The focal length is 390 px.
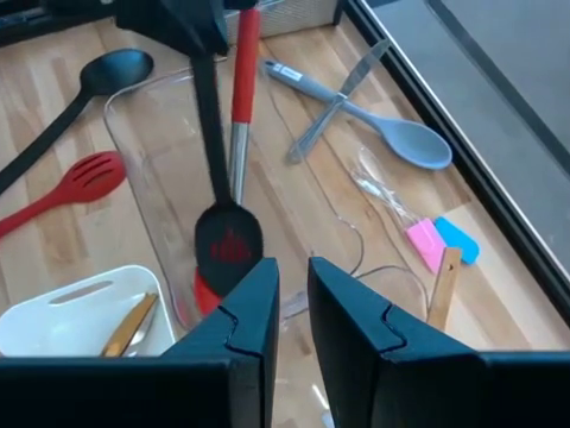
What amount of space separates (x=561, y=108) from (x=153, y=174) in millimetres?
1866

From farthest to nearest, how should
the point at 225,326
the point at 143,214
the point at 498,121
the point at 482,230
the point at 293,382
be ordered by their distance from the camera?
the point at 498,121, the point at 482,230, the point at 143,214, the point at 293,382, the point at 225,326

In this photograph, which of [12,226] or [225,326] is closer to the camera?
[225,326]

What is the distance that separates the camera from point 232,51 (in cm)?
53.3

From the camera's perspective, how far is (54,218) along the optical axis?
1.371 ft

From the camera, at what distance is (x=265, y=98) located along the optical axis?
0.510 m

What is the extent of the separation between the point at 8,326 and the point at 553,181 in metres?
1.791

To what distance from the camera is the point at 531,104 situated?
5.534 feet

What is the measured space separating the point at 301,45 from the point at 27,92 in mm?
369

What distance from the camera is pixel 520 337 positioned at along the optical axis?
43.2 centimetres

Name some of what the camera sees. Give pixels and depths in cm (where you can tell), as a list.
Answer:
- red-handled utensil [242,71]: 34.7 cm
- clear bin [140,156]

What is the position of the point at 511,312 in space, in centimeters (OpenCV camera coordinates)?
(25.0, 10.9, 44.2)

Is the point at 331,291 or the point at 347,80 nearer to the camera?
the point at 331,291

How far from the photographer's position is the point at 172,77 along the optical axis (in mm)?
504

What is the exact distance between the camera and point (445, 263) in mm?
333

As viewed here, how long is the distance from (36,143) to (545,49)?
2.138 meters

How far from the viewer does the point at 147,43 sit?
0.523 metres

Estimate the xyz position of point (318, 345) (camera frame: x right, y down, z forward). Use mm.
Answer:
(8, 33, 97)
